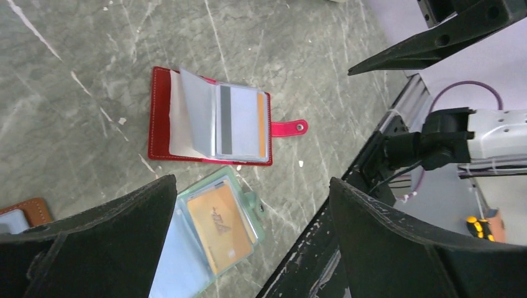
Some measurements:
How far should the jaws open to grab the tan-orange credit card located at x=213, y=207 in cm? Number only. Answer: 5.4
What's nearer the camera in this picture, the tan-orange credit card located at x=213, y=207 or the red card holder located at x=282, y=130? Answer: tan-orange credit card
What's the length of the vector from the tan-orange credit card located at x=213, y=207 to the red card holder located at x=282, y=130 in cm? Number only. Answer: 14.8
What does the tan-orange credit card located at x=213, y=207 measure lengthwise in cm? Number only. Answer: 8.6
